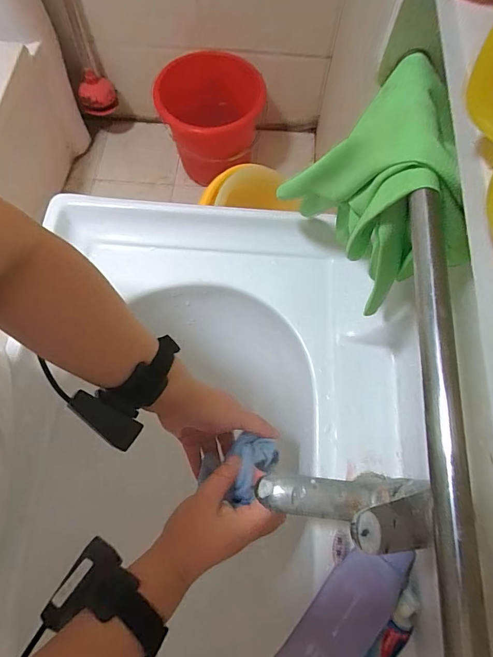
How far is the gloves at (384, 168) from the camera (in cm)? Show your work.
Endpoints: (362, 114), (469, 261)
True size ≈ 15.3 cm
Apparent size = √((469 - 362)² + (261 - 114)²) = 182 px
Focal length ≈ 390 px
Depth = focal length · true size / apparent size = 390 · 15.3 / 182 = 32.8 cm
